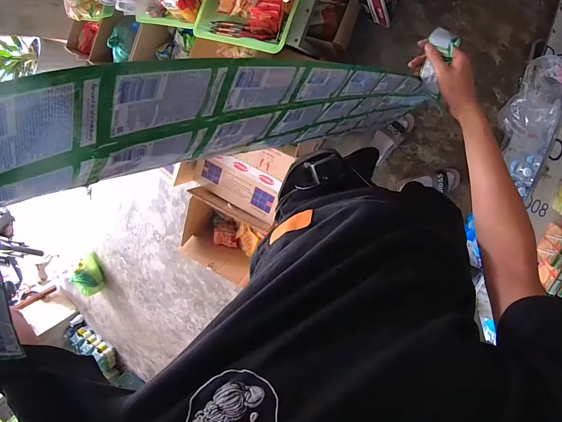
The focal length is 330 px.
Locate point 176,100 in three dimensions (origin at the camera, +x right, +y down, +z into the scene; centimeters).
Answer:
(-6.5, -6.4, 18.6)

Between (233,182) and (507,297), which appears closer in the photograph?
(507,297)

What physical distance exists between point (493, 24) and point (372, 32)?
0.550 meters

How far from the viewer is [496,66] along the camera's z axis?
43.72 inches

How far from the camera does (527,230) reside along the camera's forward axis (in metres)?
0.353

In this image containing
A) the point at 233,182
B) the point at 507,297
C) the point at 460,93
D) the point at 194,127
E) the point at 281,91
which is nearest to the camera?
the point at 194,127

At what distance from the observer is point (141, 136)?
184 mm

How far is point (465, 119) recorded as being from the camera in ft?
1.389

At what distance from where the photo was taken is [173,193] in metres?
1.946

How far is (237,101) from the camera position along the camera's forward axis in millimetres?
232

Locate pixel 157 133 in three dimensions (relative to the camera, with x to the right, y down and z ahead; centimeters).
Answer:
(-7.8, -4.5, 19.3)

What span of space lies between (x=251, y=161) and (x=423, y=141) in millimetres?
744

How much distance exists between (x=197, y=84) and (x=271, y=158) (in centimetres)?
109.1

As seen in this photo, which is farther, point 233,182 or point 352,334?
point 233,182

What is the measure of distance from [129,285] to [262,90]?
2535 millimetres

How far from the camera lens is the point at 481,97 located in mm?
1164

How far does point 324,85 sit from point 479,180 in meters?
0.278

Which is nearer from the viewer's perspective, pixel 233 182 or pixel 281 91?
pixel 281 91

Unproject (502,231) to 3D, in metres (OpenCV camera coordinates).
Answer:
(0.292, 0.034, 0.373)

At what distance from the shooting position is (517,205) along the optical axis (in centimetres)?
36.9

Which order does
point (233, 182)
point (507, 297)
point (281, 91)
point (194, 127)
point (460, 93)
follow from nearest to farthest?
point (194, 127), point (281, 91), point (507, 297), point (460, 93), point (233, 182)

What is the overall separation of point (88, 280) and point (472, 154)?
2.748m

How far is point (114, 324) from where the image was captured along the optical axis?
2528 millimetres
